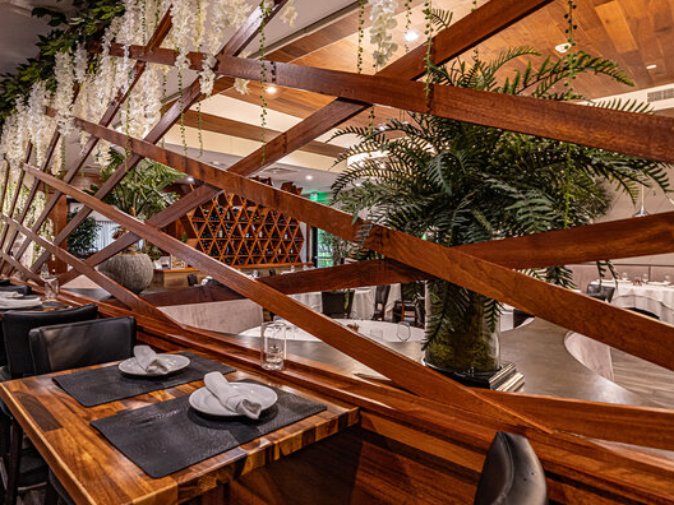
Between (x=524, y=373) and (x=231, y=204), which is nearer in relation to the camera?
(x=524, y=373)

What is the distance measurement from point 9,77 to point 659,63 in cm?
615

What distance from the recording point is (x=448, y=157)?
1.18 m

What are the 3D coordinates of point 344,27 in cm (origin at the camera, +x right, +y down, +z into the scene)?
(2, -167, 320)

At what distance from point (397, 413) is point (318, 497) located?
47cm

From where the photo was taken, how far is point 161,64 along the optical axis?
218cm

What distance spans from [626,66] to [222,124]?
4410 millimetres

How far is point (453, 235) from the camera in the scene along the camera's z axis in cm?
120

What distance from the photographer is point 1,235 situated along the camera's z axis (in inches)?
206

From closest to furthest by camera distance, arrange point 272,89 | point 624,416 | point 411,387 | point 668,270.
point 624,416 < point 411,387 < point 272,89 < point 668,270

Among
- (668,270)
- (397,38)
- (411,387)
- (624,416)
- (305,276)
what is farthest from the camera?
(668,270)

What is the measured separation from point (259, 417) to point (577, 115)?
1036mm

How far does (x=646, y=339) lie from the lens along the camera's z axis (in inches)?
37.8

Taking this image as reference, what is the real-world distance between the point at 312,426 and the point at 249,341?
954mm

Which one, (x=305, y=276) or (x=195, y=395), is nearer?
(x=195, y=395)

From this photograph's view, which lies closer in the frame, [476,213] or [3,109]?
[476,213]

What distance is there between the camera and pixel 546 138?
1094mm

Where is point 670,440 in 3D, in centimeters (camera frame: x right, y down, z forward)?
(66, 38, 96)

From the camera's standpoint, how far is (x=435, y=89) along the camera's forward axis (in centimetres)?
119

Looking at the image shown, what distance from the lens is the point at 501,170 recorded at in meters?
1.18

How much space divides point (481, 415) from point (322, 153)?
25.0ft

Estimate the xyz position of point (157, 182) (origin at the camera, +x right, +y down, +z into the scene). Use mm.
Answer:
(-1309, -504, 2868)

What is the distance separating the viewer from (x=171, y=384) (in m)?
1.33
